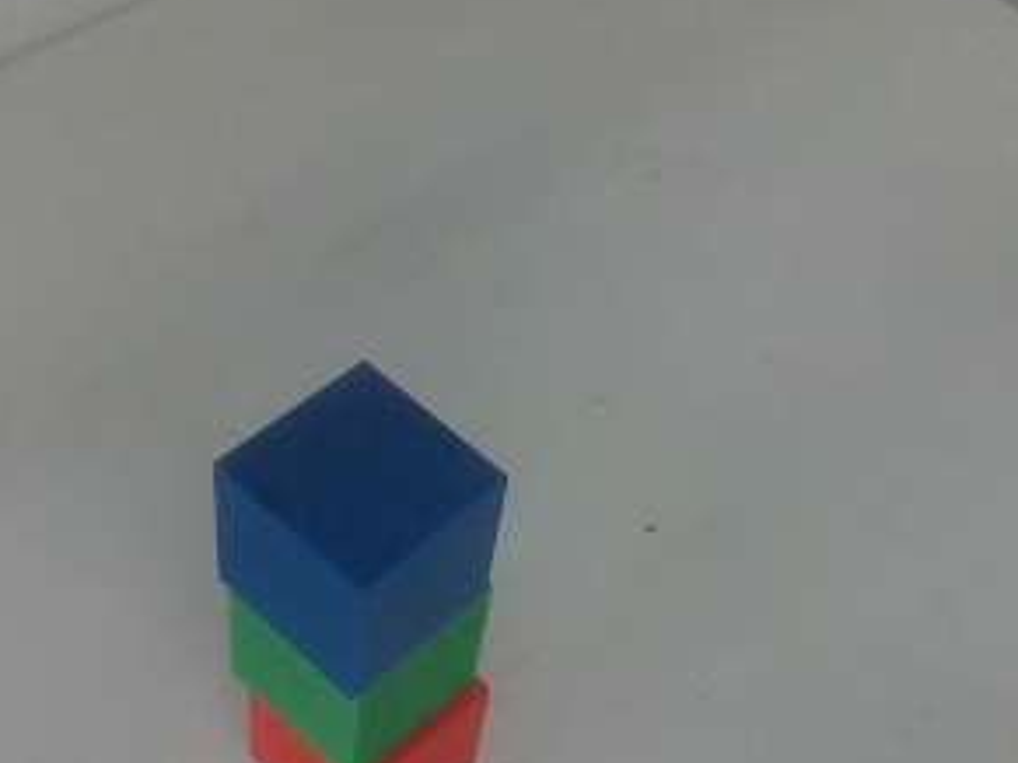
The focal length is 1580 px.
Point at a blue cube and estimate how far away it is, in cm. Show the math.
Position in the image: (358, 495)
Edge pixels: (263, 428), (449, 614)
Span in the image = √((449 − 263)² + (614 − 428)²) = 263 px
Actual span ≈ 6.7 cm
Distance = focal length × actual span ÷ span in the image = 1580 × 6.7 ÷ 263 = 40.3 cm
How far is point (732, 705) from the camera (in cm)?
53.7
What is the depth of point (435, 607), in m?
0.40
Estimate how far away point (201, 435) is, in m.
0.60
